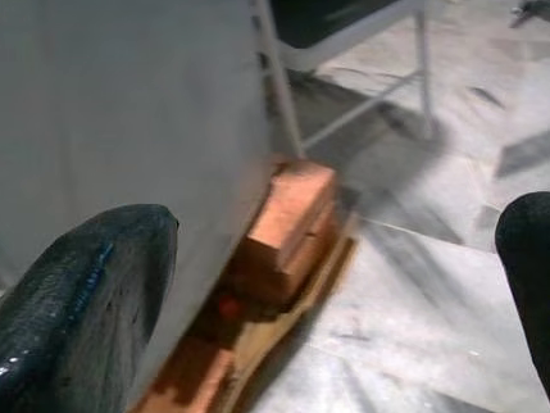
further back: the surface at (392, 228) or the surface at (355, 357):
the surface at (392, 228)
estimated 3D distance, the surface at (392, 228) to the surface at (178, 354):
481 millimeters
camera depth of the surface at (419, 109):
1306 millimeters
depth of the surface at (363, 334):
903 millimeters
the surface at (385, 358) depth value:
871 millimeters
the surface at (431, 271) z-depth:
971 millimeters
the surface at (178, 354) depth (from camera):
835 millimeters
